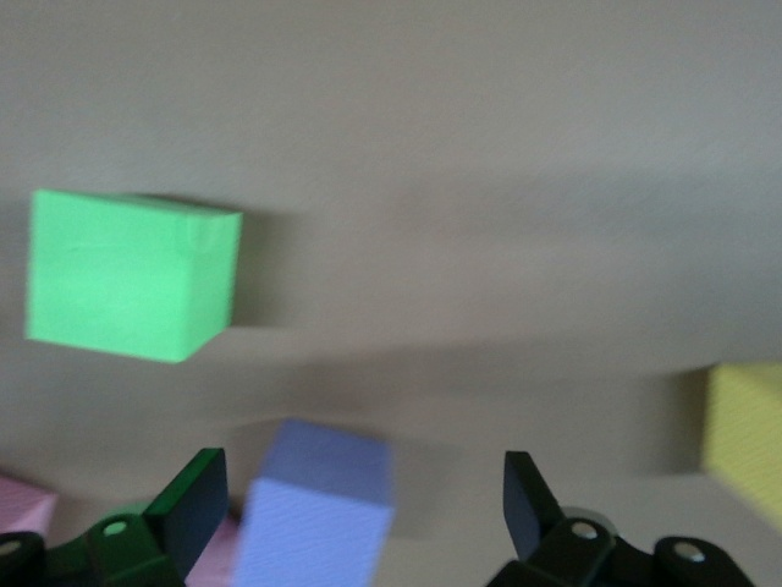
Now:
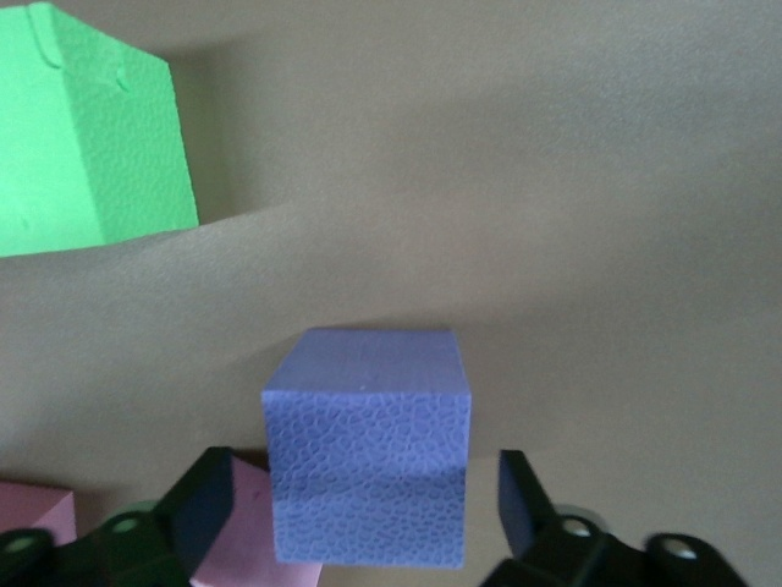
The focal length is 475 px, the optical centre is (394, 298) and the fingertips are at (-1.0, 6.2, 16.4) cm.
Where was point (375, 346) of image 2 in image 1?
[333, 449]
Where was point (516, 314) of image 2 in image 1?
[431, 440]
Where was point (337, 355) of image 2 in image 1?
[307, 452]
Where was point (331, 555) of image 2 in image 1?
out of view
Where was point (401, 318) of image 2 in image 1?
[352, 423]
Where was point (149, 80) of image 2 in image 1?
[228, 234]
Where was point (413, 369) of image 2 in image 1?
[356, 480]
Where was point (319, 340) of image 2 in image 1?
[295, 433]
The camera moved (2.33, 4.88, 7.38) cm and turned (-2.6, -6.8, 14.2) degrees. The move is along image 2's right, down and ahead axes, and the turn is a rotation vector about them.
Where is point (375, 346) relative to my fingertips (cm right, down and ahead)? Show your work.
Same point in image 1: (333, 449)
Lens distortion: small
Without the rotation = (333, 449) rotated by (2.6, 6.8, -14.2) degrees = (425, 429)
Parallax in y = 429 − 346 = 83 px
Pixels from centre = 429 − 298 = 131 px
Depth = (focal length × move down − pixels from centre × move ahead) / parallax = (475 × 4.88 − 131 × 7.38) / 83 = (2318 − 966.78) / 83 = 1351.22 / 83 = 16.3 cm
Right of the camera = (x − centre x) × depth / focal length = (375 − 394) × 16.3 / 475 = -0.7 cm
Down from the camera = (y − centre y) × depth / focal length = (346 − 298) × 16.3 / 475 = 1.6 cm
From the fingertips = (right, down, depth) − fingertips = (-0.7, 1.6, 16.3) − (-1.0, 6.2, 16.4) = (0.3, -4.6, -0.1) cm
Between the fingers? no
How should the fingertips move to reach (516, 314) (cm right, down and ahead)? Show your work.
Same point in image 1: (431, 440)
Lens distortion: small
Without the rotation = (431, 440) rotated by (2.6, 6.8, -14.2) degrees = (519, 399)
Parallax in y = 399 − 314 = 85 px
Pixels from centre = 399 − 298 = 101 px
Depth = (focal length × move down − pixels from centre × move ahead) / parallax = (475 × 4.88 − 101 × 7.38) / 85 = (2318 − 745.38) / 85 = 1572.62 / 85 = 18.5 cm
Right of the camera = (x − centre x) × depth / focal length = (516 − 394) × 18.5 / 475 = 4.8 cm
Down from the camera = (y − centre y) × depth / focal length = (314 − 298) × 18.5 / 475 = 0.6 cm
From the fingertips = (right, down, depth) − fingertips = (4.8, 0.6, 18.5) − (-1.0, 6.2, 16.4) = (5.8, -5.6, 2.1) cm
Between the fingers? no
